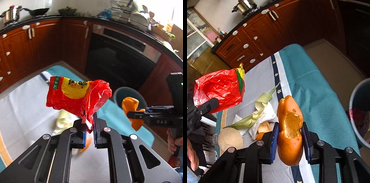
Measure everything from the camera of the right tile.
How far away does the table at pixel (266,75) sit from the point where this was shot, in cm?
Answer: Around 39.0 cm.
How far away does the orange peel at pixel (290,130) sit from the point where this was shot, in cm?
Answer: Around 10.1 cm.
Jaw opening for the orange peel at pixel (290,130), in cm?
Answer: It's about 2.4 cm across.
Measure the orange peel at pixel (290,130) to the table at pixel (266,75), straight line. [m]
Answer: approx 0.336 m
